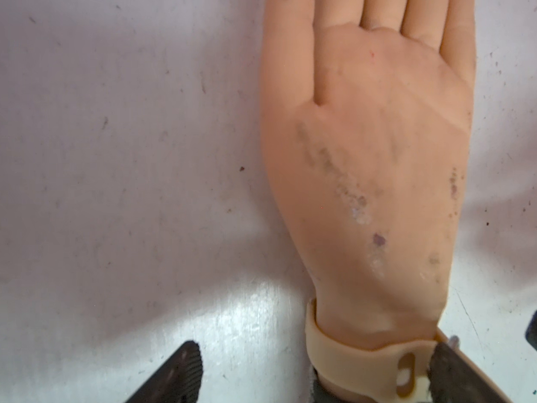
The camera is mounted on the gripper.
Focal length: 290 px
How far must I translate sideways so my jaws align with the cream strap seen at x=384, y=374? Right by 2.8 centimeters.
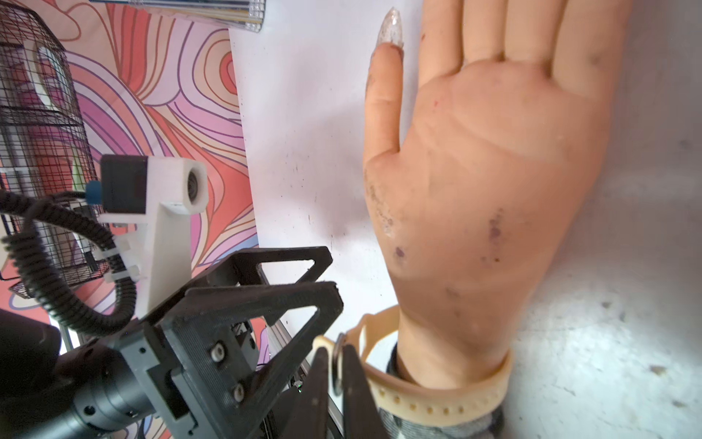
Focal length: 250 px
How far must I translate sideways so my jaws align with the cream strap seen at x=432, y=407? Right by 3.5 centimeters.
